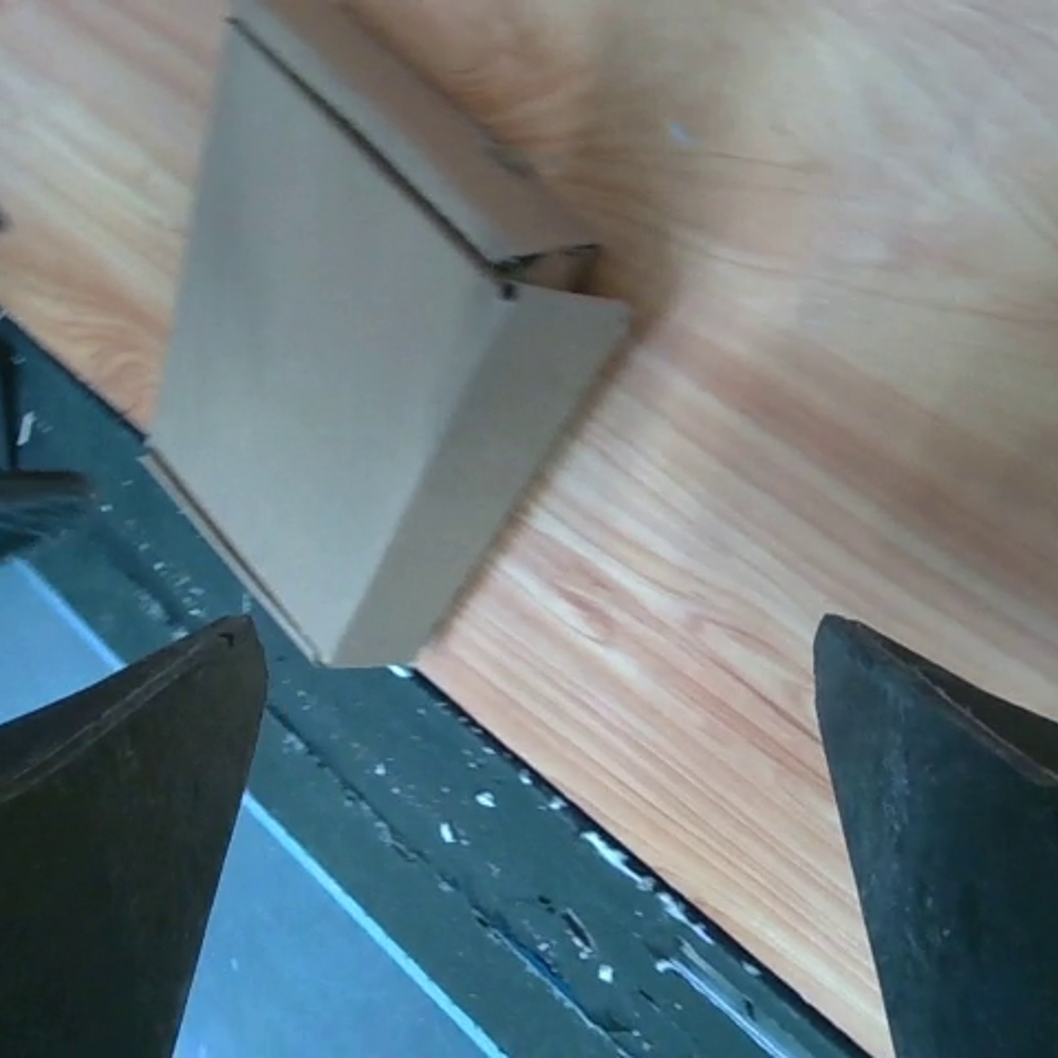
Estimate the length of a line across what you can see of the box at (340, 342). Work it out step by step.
Physical span: about 9.4 cm
Edge pixels: (190, 246), (537, 469)
Span in pixels = sqrt((537 - 190)^2 + (469 - 246)^2) = 412 px
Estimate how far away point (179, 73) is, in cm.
23.5
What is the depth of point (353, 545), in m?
0.213
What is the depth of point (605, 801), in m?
0.236
